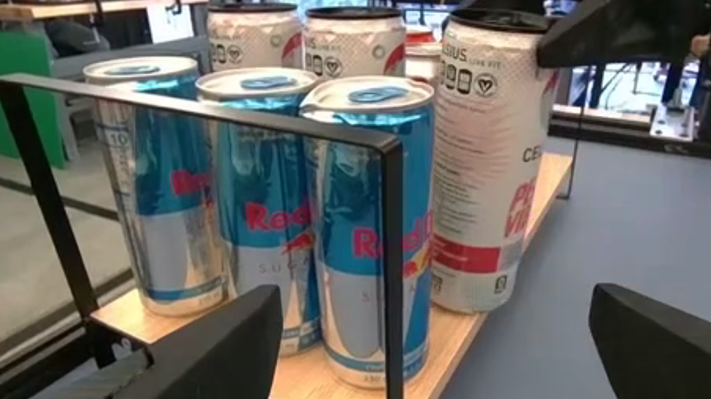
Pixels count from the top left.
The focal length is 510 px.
**Question:** Looking at this photo, what's the depth of the black rail at pixel (392, 292)? Use m.
**Answer:** About 0.17 meters.

**Question:** Which is nearest the camera out of the spot at (81, 162) and the spot at (11, 239)?
**Answer:** The spot at (11, 239).

**Question:** Along the viewing direction, how far away is the spot at (88, 25)? Use m.
**Answer:** About 3.64 meters.

**Question:** Quick one: depth of the spot at (126, 366)? Use m.
**Answer:** About 0.07 meters.

